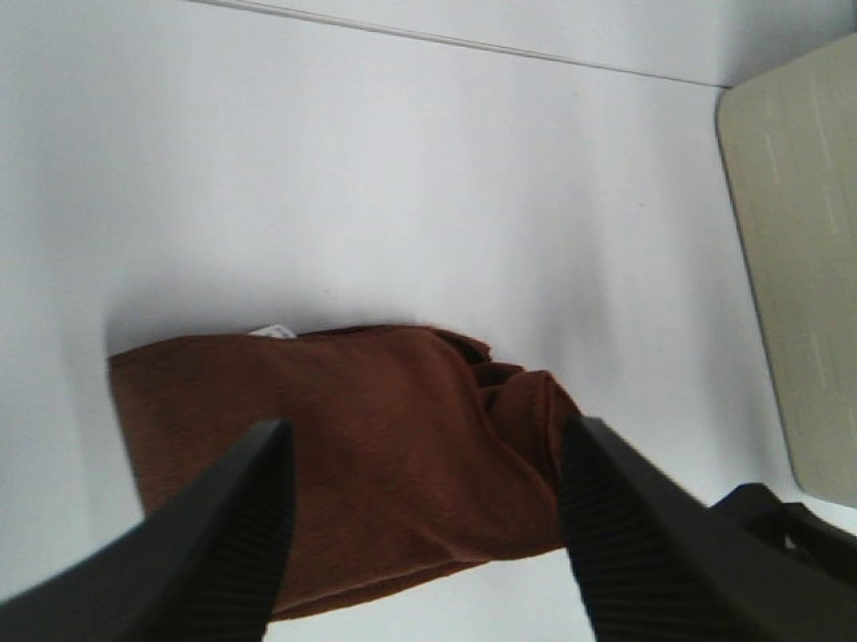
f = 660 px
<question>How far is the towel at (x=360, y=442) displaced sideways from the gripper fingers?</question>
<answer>2.5 centimeters left, approximately.</answer>
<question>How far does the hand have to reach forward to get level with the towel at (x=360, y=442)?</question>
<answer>12.9 centimeters along the approach axis.</answer>
